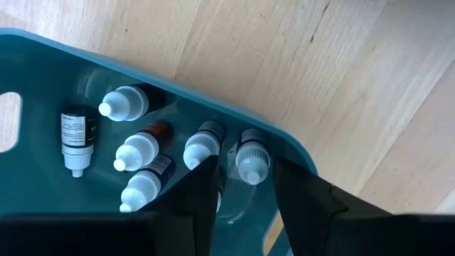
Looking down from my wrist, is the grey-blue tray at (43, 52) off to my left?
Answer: yes
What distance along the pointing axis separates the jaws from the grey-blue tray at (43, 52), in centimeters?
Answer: 1.8
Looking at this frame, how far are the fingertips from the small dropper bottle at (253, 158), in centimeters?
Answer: 0.7
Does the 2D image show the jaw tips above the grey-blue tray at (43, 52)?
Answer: no
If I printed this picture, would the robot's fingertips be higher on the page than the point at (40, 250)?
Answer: yes
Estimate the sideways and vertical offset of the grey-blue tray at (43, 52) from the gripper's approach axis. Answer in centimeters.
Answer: left by 9.8 / up by 5.0
